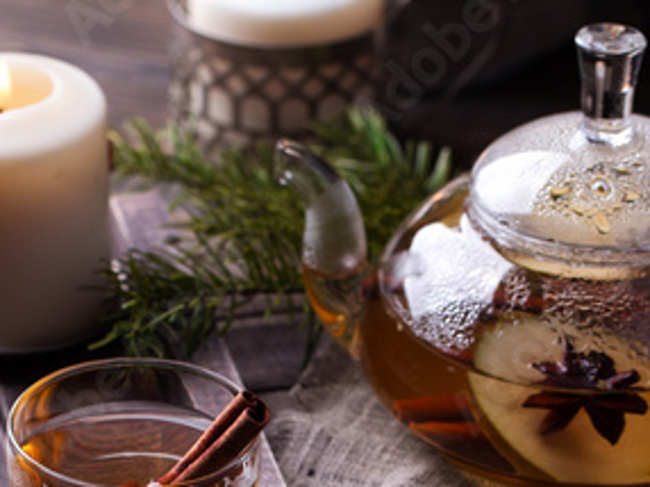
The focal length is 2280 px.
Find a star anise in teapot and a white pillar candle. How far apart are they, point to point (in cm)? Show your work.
Star anise in teapot: pixel (587, 392), depth: about 75.6 cm
White pillar candle: pixel (3, 201), depth: about 81.3 cm
Gap in the image plane: about 20.9 cm
Depth gap = 81.3 - 75.6 = 5.7 cm
Total distance = sqrt(gap in the image plane^2 + depth gap^2) = sqrt(20.9^2 + 5.7^2) = 21.7 cm
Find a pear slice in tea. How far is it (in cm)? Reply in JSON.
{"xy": [569, 403], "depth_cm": 75.9}
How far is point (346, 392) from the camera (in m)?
0.854
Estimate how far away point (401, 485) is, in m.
0.796
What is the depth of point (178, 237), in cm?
89.3
